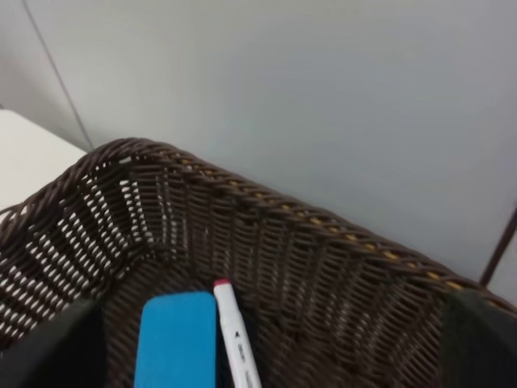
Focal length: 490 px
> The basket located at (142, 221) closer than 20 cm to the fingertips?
No.
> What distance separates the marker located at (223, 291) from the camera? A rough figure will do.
Estimated at 37 cm.
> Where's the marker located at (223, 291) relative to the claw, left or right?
Left!
